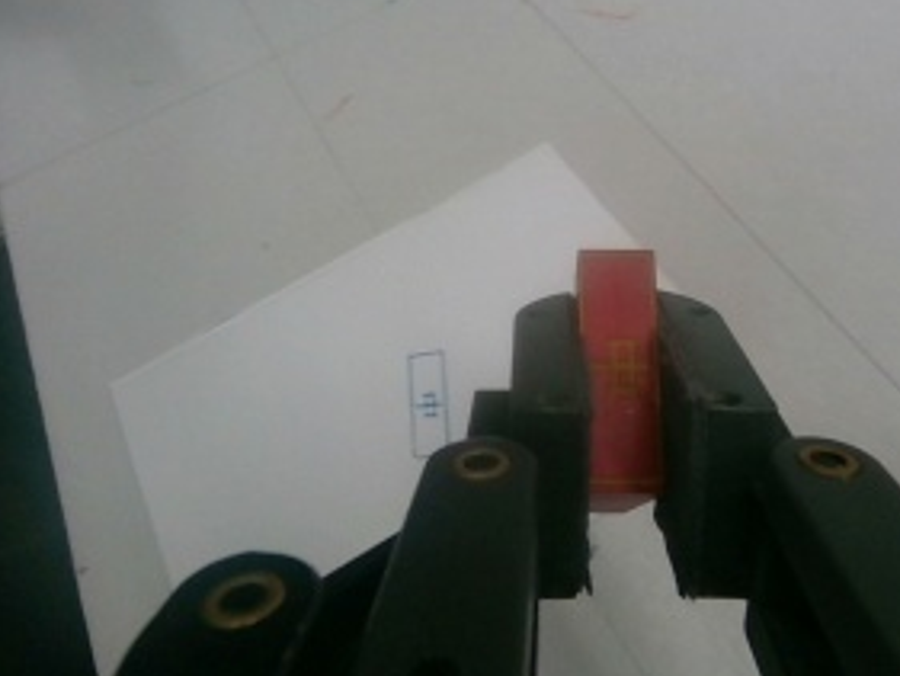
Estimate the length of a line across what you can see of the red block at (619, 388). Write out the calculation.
Physical size ≈ 3.7 cm
Opposite edges: (615, 250), (624, 506)
Apparent size = √((624 - 615)² + (506 - 250)²) = 256 px
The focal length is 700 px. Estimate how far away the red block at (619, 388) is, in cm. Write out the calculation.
Distance = focal length × physical size / apparent size = 700 × 3.7 / 256 = 10.1 cm
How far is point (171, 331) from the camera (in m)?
0.20
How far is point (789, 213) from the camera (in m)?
0.20
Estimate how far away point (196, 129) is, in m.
0.24
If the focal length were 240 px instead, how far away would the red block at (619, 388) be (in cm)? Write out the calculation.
Distance = focal length × physical size / apparent size = 240 × 3.7 / 256 = 3.5 cm
